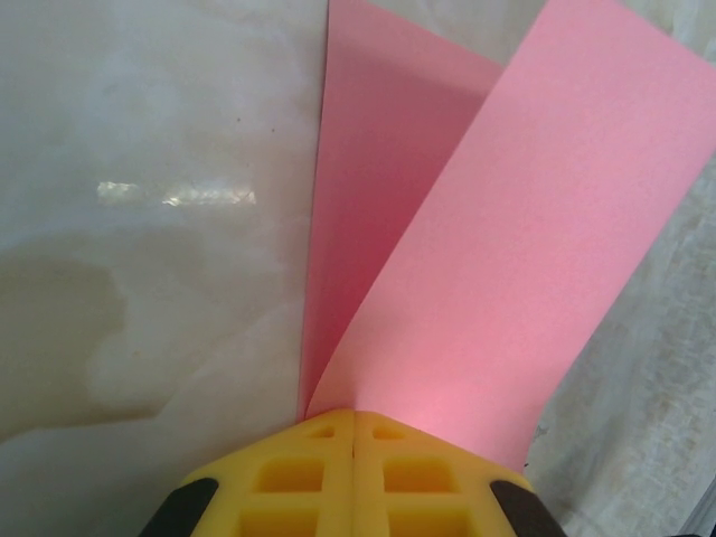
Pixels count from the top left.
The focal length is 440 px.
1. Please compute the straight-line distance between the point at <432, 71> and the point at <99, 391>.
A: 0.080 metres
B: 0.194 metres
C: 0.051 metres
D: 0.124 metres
A
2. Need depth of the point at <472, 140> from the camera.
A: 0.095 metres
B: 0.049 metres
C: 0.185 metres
A
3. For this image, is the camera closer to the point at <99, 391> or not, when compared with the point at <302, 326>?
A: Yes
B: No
A
